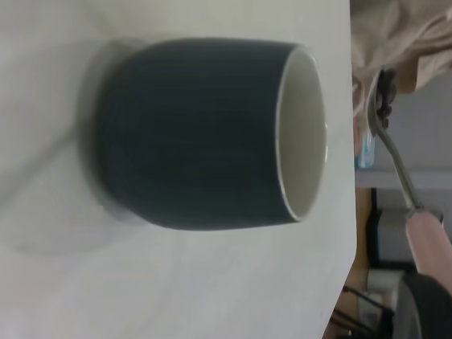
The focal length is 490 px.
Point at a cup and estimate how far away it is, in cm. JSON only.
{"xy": [201, 132], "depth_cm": 19.4}
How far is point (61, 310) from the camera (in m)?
0.219
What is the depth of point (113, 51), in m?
0.242
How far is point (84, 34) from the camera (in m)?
0.224
